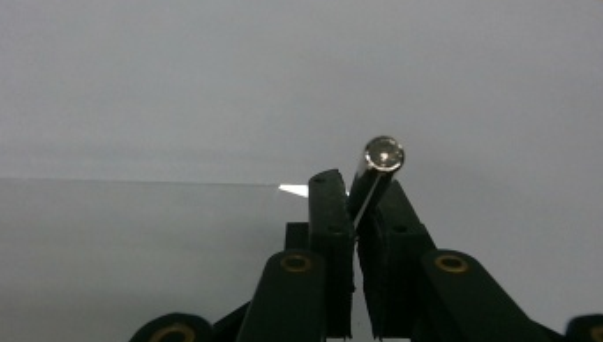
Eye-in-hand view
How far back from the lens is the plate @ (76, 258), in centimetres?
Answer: 14 centimetres
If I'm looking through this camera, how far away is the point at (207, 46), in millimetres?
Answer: 183 millimetres
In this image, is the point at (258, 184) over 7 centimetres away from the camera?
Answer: Yes
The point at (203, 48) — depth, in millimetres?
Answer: 183 millimetres
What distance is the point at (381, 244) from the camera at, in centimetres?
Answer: 8 centimetres
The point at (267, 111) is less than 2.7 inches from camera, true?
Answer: No
